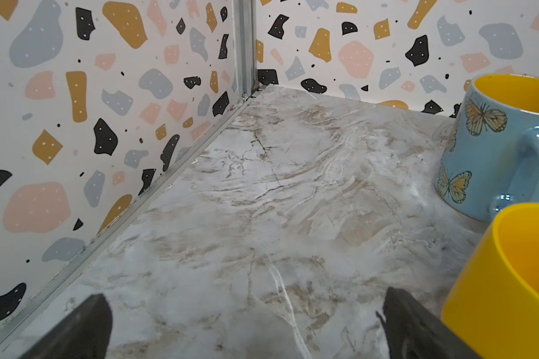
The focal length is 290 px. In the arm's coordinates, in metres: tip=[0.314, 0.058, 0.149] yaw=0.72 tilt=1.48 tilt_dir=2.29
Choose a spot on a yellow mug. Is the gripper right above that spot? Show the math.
Yellow mug: at (538, 312)
Spot straight below the gripper: below the picture
Gap right in the picture: about 0.134 m
Gap up in the picture: about 0.022 m
Picture right, in the arm's axes = (cos(yaw), sin(yaw)) = (cos(0.72), sin(0.72)) = (0.752, 0.659)
Picture up, in the arm's axes = (-sin(yaw), cos(yaw)) = (-0.659, 0.752)
Move = gap right * picture right + gap up * picture up = 0.134 * (0.752, 0.659) + 0.022 * (-0.659, 0.752) = (0.086, 0.105) m
Goal = tip + move = (0.314, 0.058) + (0.086, 0.105) = (0.400, 0.163) m
Length of the move = sqrt(0.086^2 + 0.105^2) = 0.136 m
Lined up (within 0.02 m)? 0.136 >= 0.02, so no
